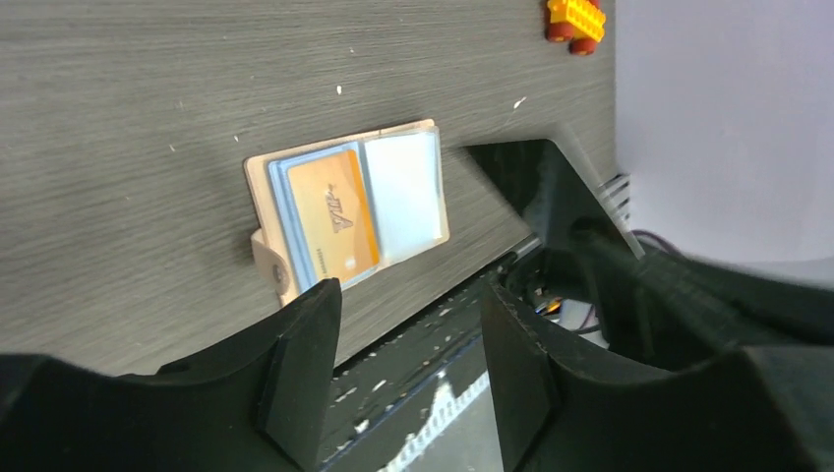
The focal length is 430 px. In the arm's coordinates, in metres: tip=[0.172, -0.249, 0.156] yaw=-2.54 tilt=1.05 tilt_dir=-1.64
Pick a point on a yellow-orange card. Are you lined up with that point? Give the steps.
Yellow-orange card: pixel (326, 181)
Spot straight below the gripper: (227, 247)
Error right in the image ≈ 0.060 m
Error up in the image ≈ 0.038 m
Image right, in the arm's axes = (cos(yaw), sin(yaw)) = (cos(-2.54), sin(-2.54)) = (-0.824, -0.566)
Image up, in the arm's axes = (-sin(yaw), cos(yaw)) = (0.566, -0.824)
Move = error right × image right + error up × image up = 0.060 × (-0.824, -0.566) + 0.038 × (0.566, -0.824) = (-0.028, -0.065) m
Goal = tip + move = (0.172, -0.249) + (-0.028, -0.065) = (0.144, -0.314) m
Length of the move = √((-0.028)² + (-0.065)²) = 0.071 m
Lined up (within 0.02 m)? 0.071 ≥ 0.02, so no
